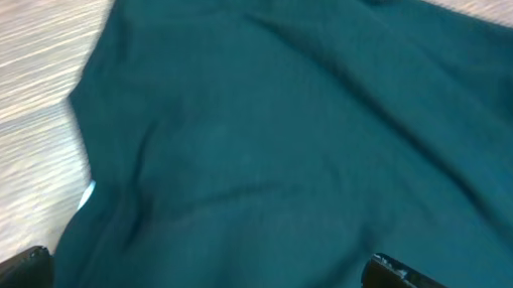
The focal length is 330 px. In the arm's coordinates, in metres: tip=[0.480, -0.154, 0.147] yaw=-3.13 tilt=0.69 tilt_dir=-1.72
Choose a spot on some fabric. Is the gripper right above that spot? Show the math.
Fabric: pixel (291, 149)
Where the gripper would land: (182, 239)
Gap right in the image ≈ 0.087 m
Gap up in the image ≈ 0.072 m
Image right, in the arm's axes = (cos(yaw), sin(yaw)) = (cos(-3.13), sin(-3.13)) = (-1.000, -0.012)
Image up, in the arm's axes = (-sin(yaw), cos(yaw)) = (0.012, -1.000)
Move = gap right · image right + gap up · image up = 0.087 · (-1.000, -0.012) + 0.072 · (0.012, -1.000) = (-0.086, -0.073) m
Goal = tip + move = (0.480, -0.154) + (-0.086, -0.073) = (0.394, -0.227) m
Distance to move = √((-0.086)² + (-0.073)²) = 0.113 m
Lined up (within 0.02 m)? 0.113 ≥ 0.02, so no
